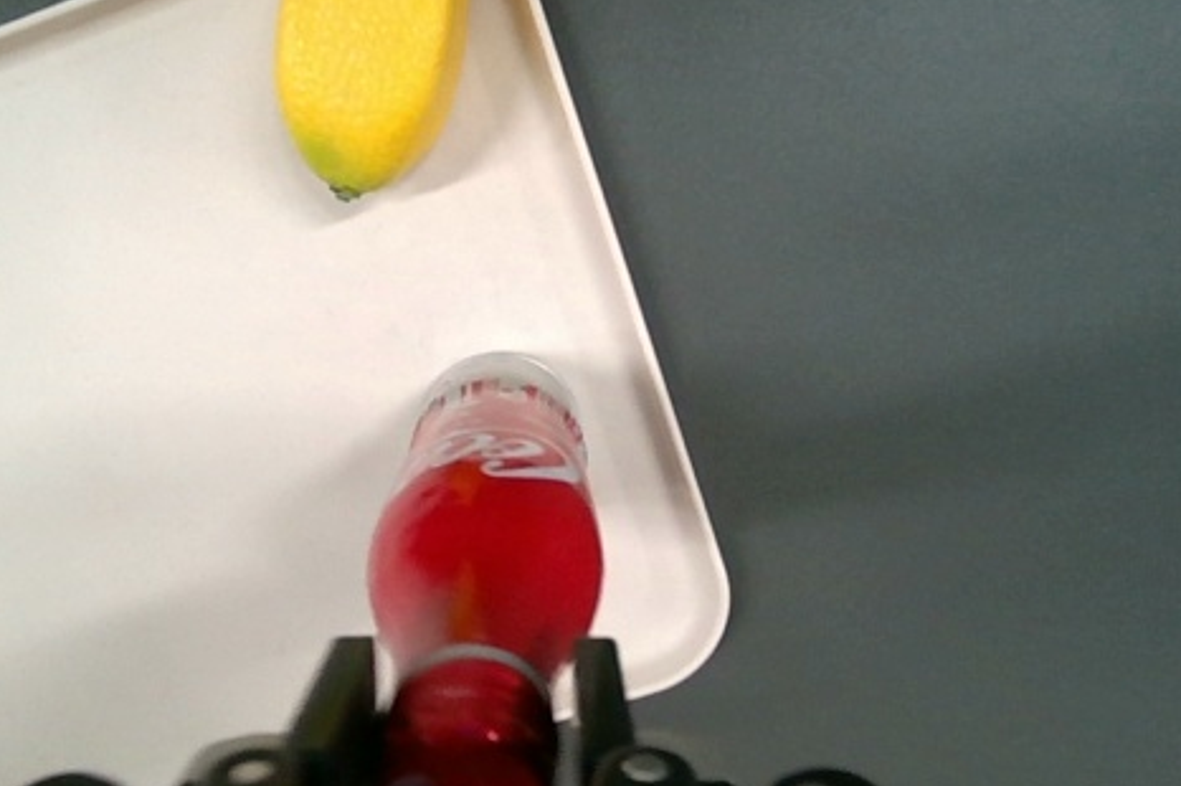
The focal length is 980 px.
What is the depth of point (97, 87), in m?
0.297
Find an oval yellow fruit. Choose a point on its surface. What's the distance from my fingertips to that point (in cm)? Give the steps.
Where the fingertips would meet: pixel (462, 692), depth: about 15.5 cm
Oval yellow fruit: pixel (373, 29), depth: about 25.2 cm
Ahead = object depth - fingertip depth = 25.2 - 15.5 = 9.7 cm
Right of the fingertips: about -2.9 cm
Down from the fingertips: about -13.8 cm
Distance = sqrt(ahead^2 + right^2 + down^2) = sqrt(9.7^2 + (-2.9)^2 + (-13.8)^2) = 17.1 cm
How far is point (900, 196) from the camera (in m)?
0.302
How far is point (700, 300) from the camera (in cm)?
30.9
